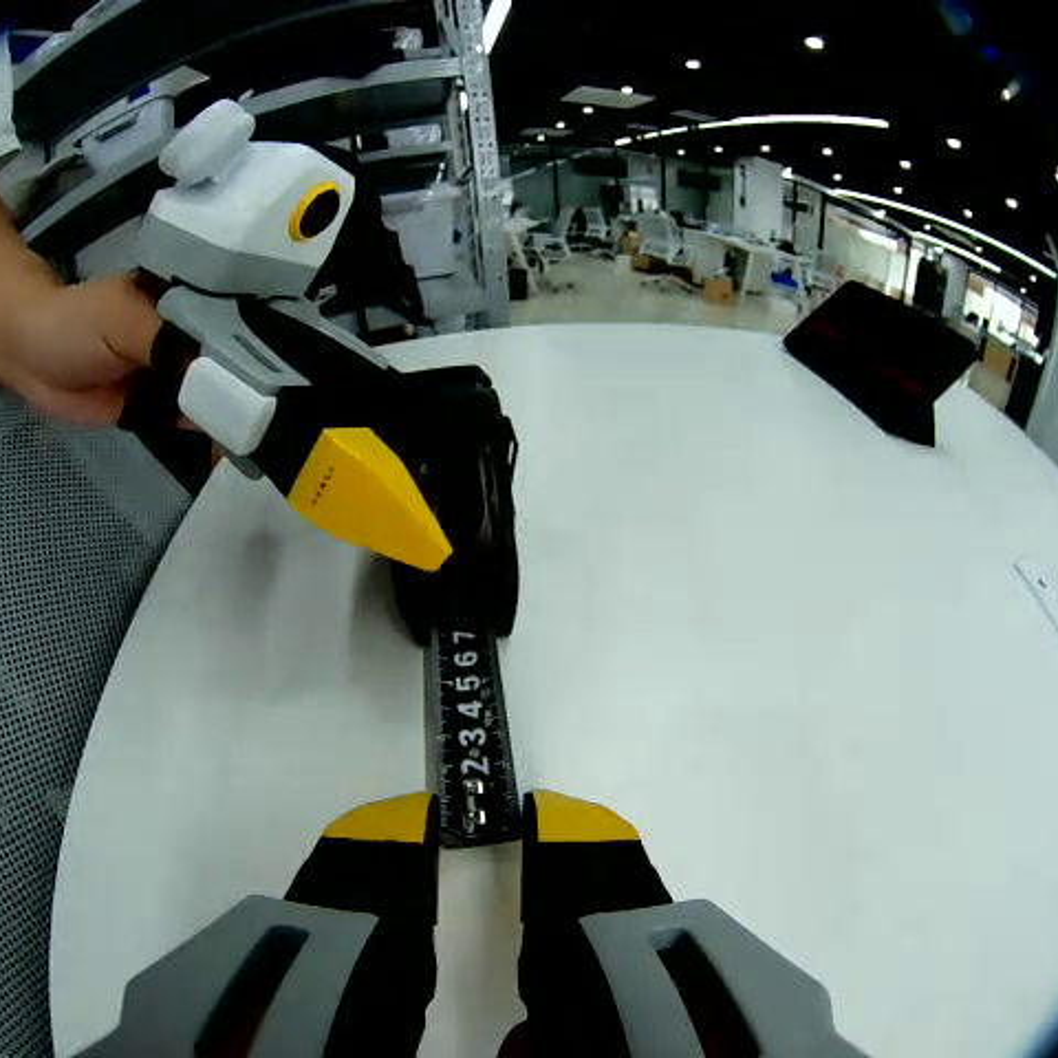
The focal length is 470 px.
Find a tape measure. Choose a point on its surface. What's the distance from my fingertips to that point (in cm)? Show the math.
Where the fingertips would meet: at (496, 771), depth ≈ 12.5 cm
Tape measure: at (479, 794), depth ≈ 11.3 cm
Forward = object depth - fingertip depth = 11.3 - 12.5 = -1.2 cm
Right of the fingertips ≈ -0.5 cm
Down from the fingertips ≈ 0.1 cm
Distance = √(forward² + right² + down²) = √((-1.2)² + (-0.5)² + 0.1²) = 1.3 cm
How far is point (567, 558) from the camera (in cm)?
20.6
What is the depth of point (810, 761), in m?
0.124
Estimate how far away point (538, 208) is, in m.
4.314
